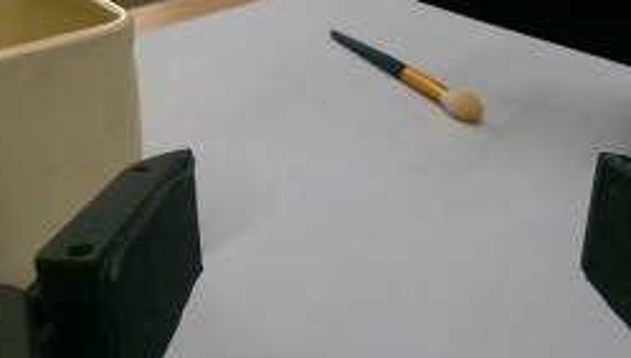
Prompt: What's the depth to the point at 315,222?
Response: 30.6 centimeters

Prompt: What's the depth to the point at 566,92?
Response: 48.5 centimeters

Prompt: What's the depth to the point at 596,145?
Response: 41.3 centimeters

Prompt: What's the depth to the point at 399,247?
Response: 29.6 centimeters

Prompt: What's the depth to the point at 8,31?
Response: 25.6 centimeters

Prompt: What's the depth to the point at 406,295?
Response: 26.8 centimeters

